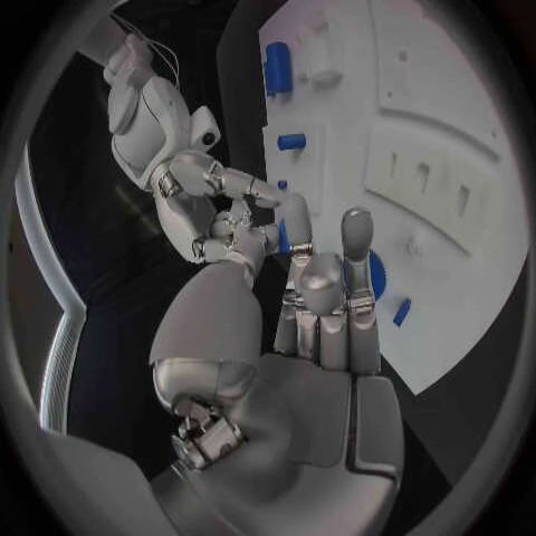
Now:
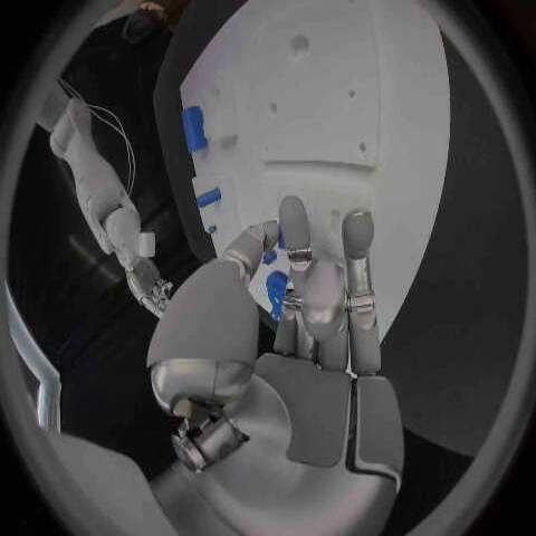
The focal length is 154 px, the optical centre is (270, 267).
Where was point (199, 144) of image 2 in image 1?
[285, 84]
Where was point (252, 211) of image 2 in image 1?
[347, 168]
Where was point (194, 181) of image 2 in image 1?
[265, 130]
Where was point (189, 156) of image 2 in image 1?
[262, 103]
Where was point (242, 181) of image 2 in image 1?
[340, 130]
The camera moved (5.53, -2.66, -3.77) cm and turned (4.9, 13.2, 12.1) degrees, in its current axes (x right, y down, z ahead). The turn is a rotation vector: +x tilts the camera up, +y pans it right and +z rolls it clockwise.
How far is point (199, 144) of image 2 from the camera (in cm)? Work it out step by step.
Same point in image 1: (285, 84)
Lens distortion: too large to triangulate
Depth by eye ≈ 19.9 cm
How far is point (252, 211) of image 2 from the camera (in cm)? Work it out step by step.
Same point in image 1: (347, 168)
Lens distortion: too large to triangulate
Depth by eye ≈ 20.4 cm
